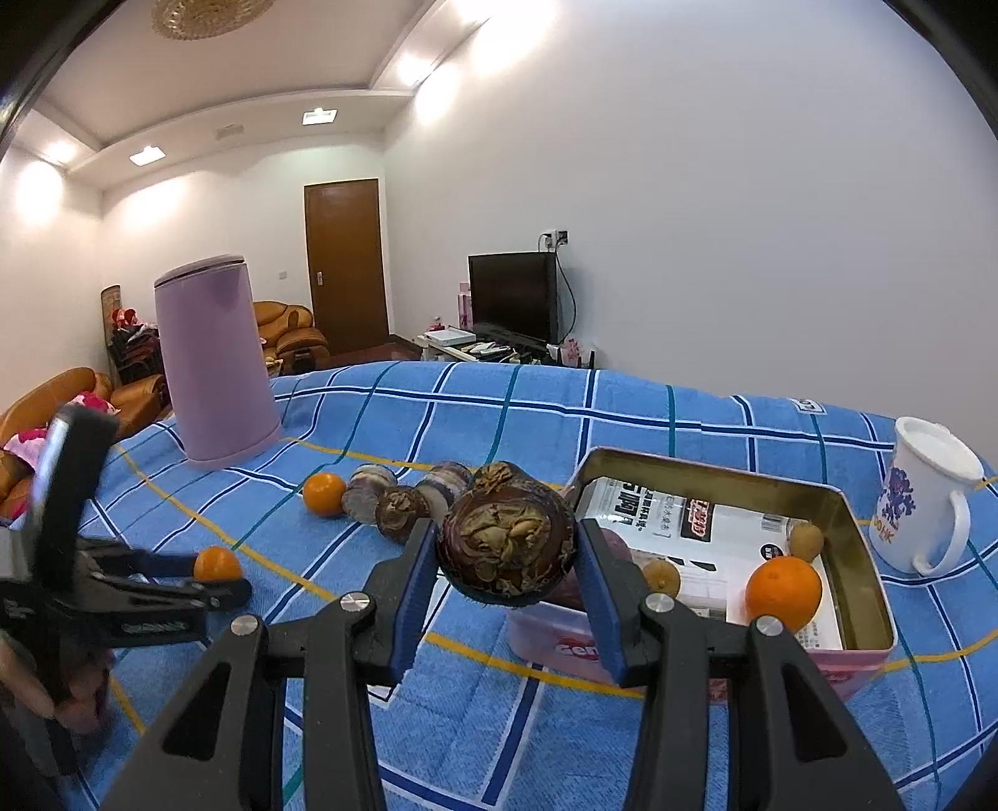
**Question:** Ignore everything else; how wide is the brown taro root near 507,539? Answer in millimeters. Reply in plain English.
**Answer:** To grasp the brown taro root near 507,539, the gripper must open about 39 millimeters.

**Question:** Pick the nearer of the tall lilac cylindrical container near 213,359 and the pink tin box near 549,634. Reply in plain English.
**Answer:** Of the tall lilac cylindrical container near 213,359 and the pink tin box near 549,634, the camera is closer to the pink tin box.

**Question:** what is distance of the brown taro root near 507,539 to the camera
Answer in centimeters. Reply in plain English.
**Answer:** The brown taro root near 507,539 appears at a camera distance of 10.3 centimeters.

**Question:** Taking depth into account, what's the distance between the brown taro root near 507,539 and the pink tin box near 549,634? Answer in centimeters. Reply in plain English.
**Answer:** A string stretched from the brown taro root near 507,539 to the pink tin box near 549,634 would measure 7.9 centimeters.

